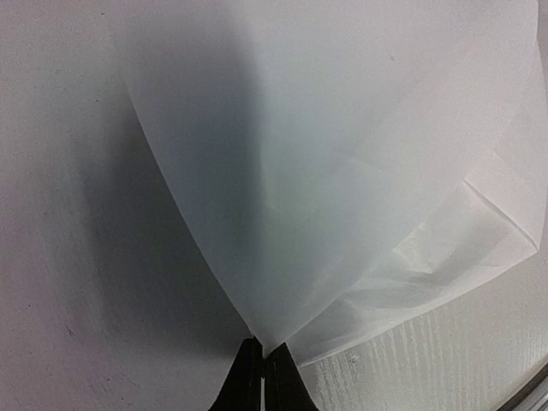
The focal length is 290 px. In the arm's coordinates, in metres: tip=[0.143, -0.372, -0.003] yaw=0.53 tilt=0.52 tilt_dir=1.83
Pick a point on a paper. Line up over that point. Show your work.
Paper: at (342, 170)
Going straight down, the gripper lands at: (266, 344)
Offset right in the image ≈ 0.032 m
Offset up in the image ≈ 0.064 m
Image right, in the arm's axes = (cos(yaw), sin(yaw)) = (cos(0.53), sin(0.53)) = (0.863, 0.506)
Image up, in the arm's axes = (-sin(yaw), cos(yaw)) = (-0.506, 0.863)
Move = offset right * image right + offset up * image up = 0.032 * (0.863, 0.506) + 0.064 * (-0.506, 0.863) = (-0.005, 0.071) m
New position = tip + move = (0.143, -0.372) + (-0.005, 0.071) = (0.138, -0.301) m
Distance to move = sqrt((-0.005)^2 + 0.071^2) = 0.071 m
Lined up already (within 0.02 m)? 0.071 >= 0.02, so no
